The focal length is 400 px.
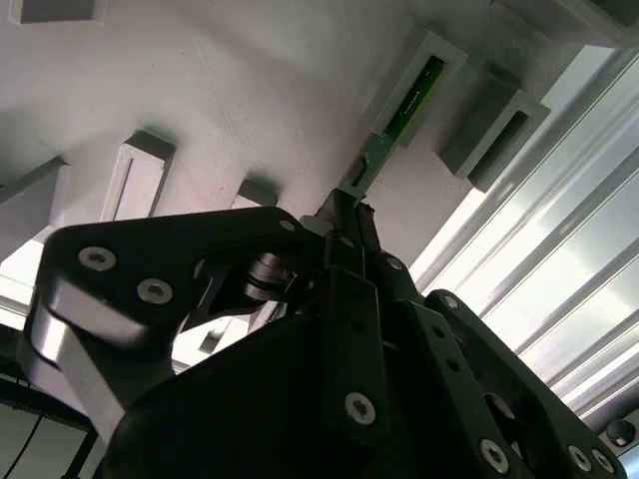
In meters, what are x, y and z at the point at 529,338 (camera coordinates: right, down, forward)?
(0.126, 0.061, 0.234)

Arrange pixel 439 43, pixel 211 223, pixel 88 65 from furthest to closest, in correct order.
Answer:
pixel 88 65, pixel 439 43, pixel 211 223

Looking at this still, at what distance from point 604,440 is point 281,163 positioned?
0.28 meters

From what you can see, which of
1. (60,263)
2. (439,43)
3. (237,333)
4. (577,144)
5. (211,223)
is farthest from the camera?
(237,333)

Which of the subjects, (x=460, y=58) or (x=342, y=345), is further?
(x=460, y=58)

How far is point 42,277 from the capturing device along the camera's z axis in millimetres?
68

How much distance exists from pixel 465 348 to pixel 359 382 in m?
0.05

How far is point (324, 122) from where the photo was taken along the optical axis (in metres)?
0.16

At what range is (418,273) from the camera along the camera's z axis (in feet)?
0.68

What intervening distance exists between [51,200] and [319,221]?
0.12 metres

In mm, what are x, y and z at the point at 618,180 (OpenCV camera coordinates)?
(139, -27, 181)

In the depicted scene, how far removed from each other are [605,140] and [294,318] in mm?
167

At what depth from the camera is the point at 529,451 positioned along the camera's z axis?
85mm

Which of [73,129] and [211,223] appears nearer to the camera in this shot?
[211,223]

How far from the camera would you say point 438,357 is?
0.270 feet

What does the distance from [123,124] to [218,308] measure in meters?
0.10

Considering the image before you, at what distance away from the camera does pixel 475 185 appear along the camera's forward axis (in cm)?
14.9

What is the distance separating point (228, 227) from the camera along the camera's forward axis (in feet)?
0.33

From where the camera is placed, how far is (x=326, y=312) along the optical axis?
0.271ft

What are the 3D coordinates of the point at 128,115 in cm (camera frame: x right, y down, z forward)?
(-7.5, -4.8, 15.5)

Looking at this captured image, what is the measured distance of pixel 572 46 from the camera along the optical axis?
143 mm

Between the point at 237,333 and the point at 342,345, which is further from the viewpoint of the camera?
the point at 237,333

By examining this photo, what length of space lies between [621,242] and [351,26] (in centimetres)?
17.3
